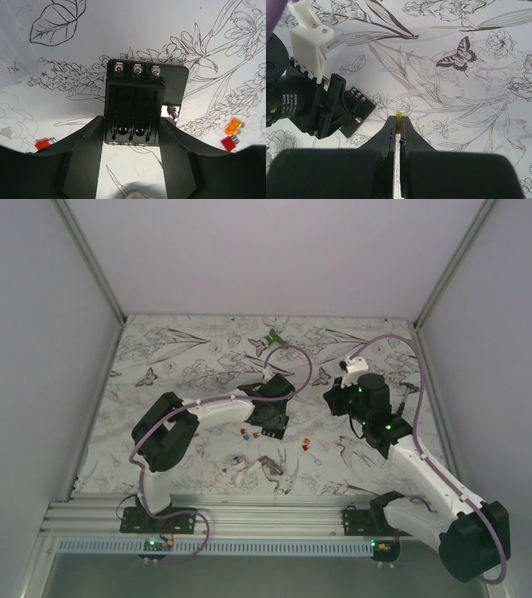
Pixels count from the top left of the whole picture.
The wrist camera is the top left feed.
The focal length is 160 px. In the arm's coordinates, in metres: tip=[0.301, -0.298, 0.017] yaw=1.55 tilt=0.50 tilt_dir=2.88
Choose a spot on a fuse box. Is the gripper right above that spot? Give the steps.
Fuse box: at (133, 105)
Going straight down, the gripper lands at: (126, 119)
Error right in the image ≈ 0.006 m
Error up in the image ≈ 0.018 m
Image right, in the arm's axes = (cos(yaw), sin(yaw)) = (cos(1.55), sin(1.55)) = (0.021, 1.000)
Image up, in the arm's axes = (-sin(yaw), cos(yaw)) = (-1.000, 0.021)
Move = error right · image right + error up · image up = 0.006 · (0.021, 1.000) + 0.018 · (-1.000, 0.021) = (-0.018, 0.006) m
Target = tip + move = (0.301, -0.298) + (-0.018, 0.006) = (0.283, -0.292) m
Length of the move = √((-0.018)² + 0.006²) = 0.019 m
Lined up (within 0.02 m)? 0.019 < 0.02, so yes
